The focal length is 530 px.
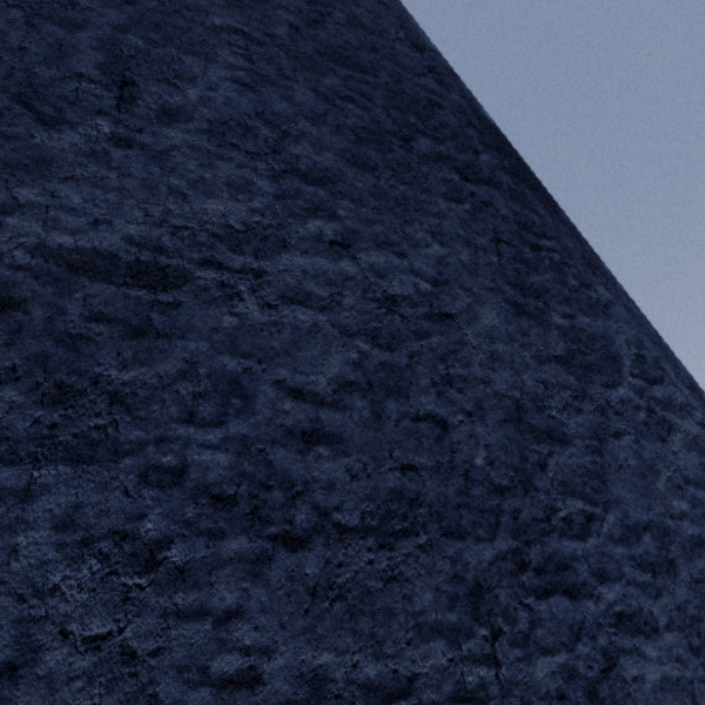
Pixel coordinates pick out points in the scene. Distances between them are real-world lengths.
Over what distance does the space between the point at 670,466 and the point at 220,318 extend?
7.95 feet

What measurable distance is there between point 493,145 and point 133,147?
2019mm

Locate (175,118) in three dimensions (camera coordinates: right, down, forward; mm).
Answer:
(-749, -1011, 2360)

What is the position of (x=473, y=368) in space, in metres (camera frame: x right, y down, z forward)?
(0.58, 0.07, 2.47)

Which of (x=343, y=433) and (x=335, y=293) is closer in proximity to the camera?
(x=343, y=433)

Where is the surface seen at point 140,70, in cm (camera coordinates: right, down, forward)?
(-90, -123, 239)

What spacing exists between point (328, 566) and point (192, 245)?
1315 millimetres

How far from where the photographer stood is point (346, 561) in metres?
1.95

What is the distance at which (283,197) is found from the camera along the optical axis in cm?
242

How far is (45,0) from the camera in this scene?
2327mm

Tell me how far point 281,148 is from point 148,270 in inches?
35.2

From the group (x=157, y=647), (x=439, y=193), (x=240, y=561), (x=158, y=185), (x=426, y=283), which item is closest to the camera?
(x=157, y=647)

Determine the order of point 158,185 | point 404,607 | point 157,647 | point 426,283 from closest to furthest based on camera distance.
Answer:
point 157,647 → point 404,607 → point 158,185 → point 426,283

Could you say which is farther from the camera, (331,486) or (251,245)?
(251,245)

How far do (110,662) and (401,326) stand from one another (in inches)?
60.6

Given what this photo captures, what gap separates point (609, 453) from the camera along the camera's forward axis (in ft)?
8.51

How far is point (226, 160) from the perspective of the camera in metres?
2.38

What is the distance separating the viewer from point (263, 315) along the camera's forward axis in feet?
7.13

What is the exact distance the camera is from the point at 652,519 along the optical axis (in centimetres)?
254

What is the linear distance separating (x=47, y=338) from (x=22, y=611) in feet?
2.63

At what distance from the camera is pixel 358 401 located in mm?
2188

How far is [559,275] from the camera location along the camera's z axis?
295cm
